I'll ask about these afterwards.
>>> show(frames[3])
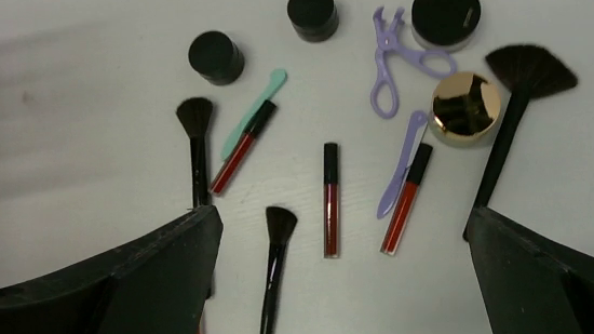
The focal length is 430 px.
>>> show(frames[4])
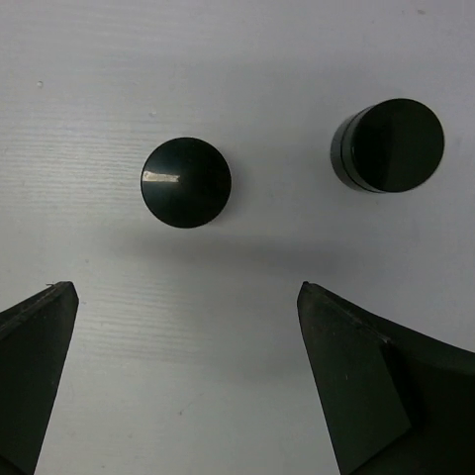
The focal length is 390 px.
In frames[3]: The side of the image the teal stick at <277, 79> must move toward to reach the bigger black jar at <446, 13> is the right.
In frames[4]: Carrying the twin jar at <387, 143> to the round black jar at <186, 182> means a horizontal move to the left in the frame.
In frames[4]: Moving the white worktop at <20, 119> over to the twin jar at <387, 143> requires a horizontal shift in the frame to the right.
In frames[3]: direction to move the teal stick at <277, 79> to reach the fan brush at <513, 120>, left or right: right
